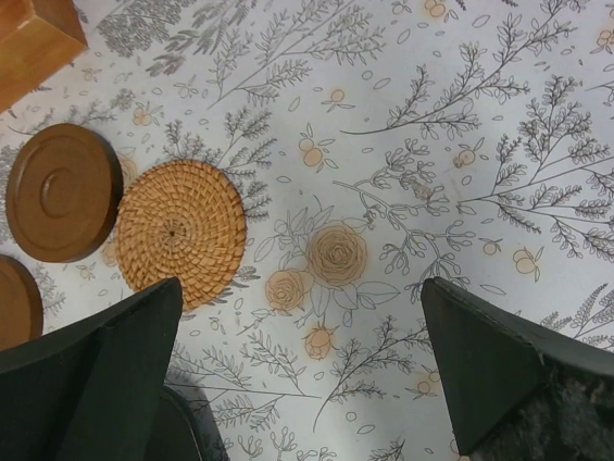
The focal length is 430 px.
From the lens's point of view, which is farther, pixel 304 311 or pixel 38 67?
pixel 38 67

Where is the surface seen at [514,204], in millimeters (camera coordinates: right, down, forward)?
(117, -14, 239)

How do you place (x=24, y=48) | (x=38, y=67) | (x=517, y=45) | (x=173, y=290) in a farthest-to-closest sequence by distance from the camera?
(x=38, y=67) → (x=24, y=48) → (x=517, y=45) → (x=173, y=290)

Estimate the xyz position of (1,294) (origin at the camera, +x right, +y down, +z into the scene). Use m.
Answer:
(-0.247, 0.052, 0.338)

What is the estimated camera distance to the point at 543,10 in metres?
0.24

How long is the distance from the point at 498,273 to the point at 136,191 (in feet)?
0.82

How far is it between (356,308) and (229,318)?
3.43 inches

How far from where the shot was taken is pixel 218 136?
11.78 inches

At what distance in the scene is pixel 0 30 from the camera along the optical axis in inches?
14.40

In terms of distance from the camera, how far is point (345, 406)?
25.8 centimetres

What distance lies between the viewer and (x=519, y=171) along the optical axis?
24.0 centimetres

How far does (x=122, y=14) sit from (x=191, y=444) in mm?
322

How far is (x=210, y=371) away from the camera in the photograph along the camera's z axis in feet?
0.94

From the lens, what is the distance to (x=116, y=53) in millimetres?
333

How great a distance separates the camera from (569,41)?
0.779 feet

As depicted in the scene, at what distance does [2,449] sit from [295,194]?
0.744 ft

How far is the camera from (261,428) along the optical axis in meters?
0.27

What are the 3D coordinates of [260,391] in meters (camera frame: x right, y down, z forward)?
(-0.030, 0.105, 0.275)

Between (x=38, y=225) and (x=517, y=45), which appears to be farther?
(x=38, y=225)

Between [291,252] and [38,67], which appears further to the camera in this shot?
[38,67]

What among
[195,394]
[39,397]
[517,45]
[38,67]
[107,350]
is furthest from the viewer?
[38,67]

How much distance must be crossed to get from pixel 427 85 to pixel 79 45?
273mm

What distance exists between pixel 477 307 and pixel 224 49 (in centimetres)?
26.5
